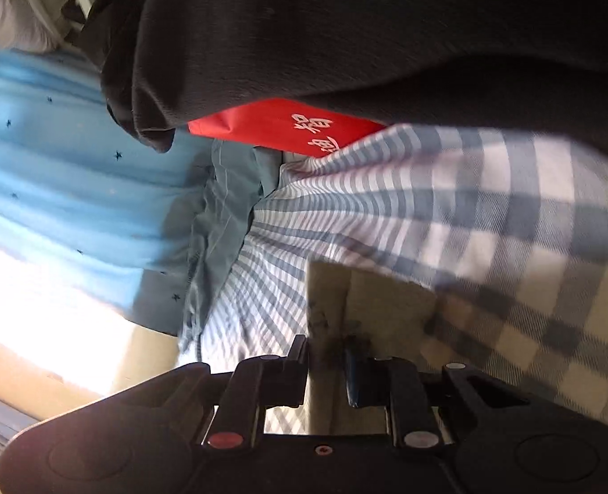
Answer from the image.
which is nearer, the surface at (77, 388) or the surface at (387, 150)
Answer:
The surface at (387, 150)
If I'm looking through this camera, how far away is the surface at (343, 232), in cm?
Answer:
~39cm
I want the one farther from the camera, the surface at (275, 133) or the surface at (241, 99).
Answer:
The surface at (275, 133)
